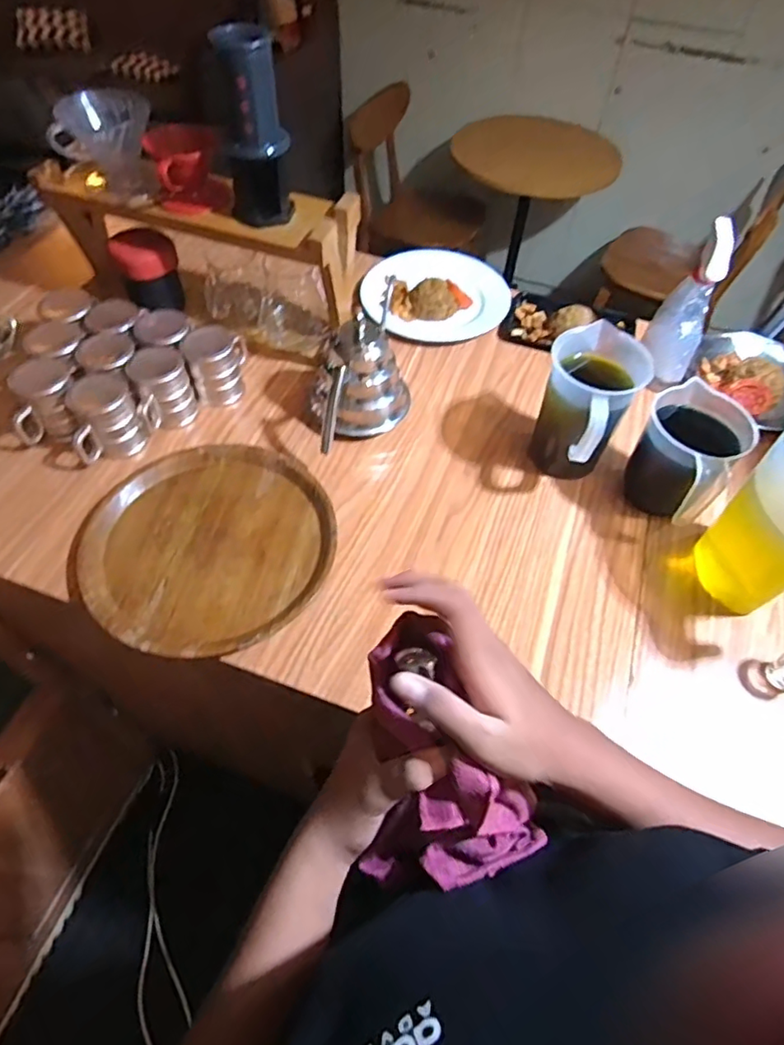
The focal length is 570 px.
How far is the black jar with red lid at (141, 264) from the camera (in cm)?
86.2
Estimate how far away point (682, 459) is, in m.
0.647
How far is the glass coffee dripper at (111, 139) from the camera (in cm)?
76.2
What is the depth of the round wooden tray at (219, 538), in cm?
68.2
